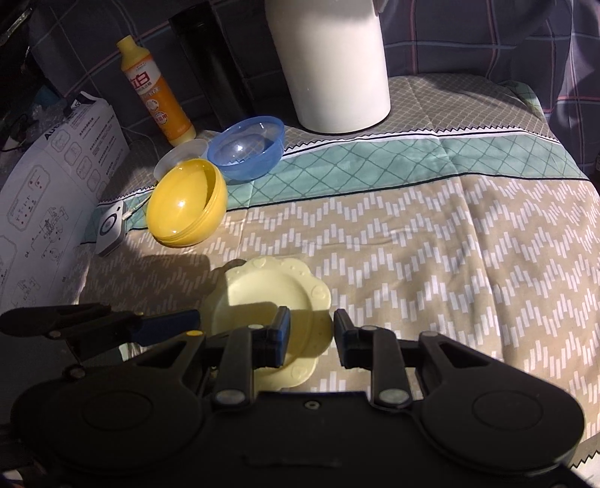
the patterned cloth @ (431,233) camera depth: 24.0cm.
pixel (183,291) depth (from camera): 26.8cm.
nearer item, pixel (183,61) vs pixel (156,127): Pixel (183,61).
